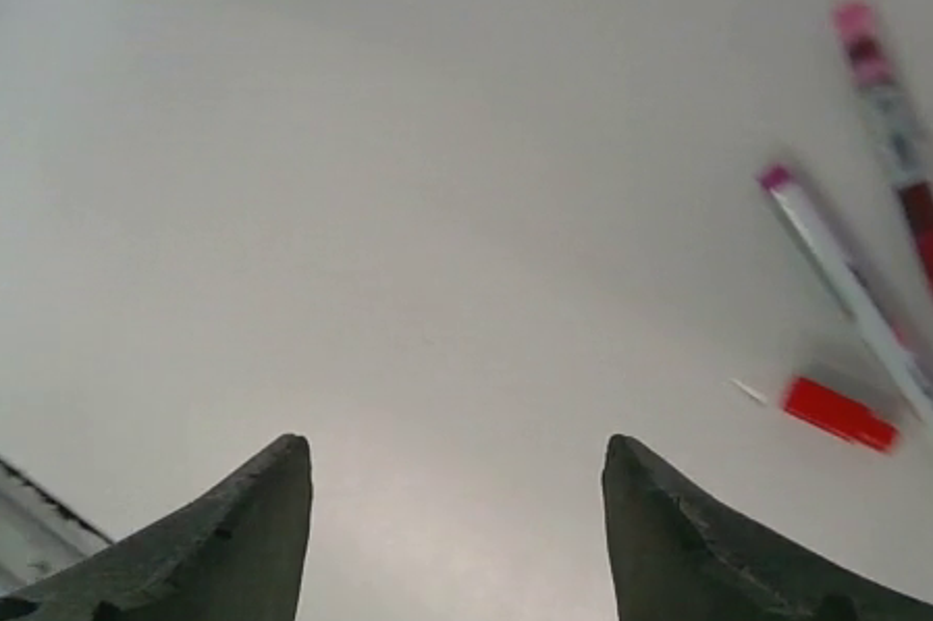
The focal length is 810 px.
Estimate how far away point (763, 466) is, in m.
0.26
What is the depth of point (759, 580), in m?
0.08
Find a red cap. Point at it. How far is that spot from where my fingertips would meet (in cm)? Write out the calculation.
Where the fingertips would meet: pixel (455, 445), depth ≈ 14.9 cm
Red cap: pixel (821, 406), depth ≈ 24.6 cm
Ahead = object depth - fingertip depth = 24.6 - 14.9 = 9.7 cm
Right of the fingertips ≈ 11.0 cm
Down from the fingertips ≈ -0.1 cm
Total distance = √(ahead² + right² + down²) = √(9.7² + 11.0² + (-0.1)²) = 14.7 cm
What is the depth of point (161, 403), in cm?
33.8
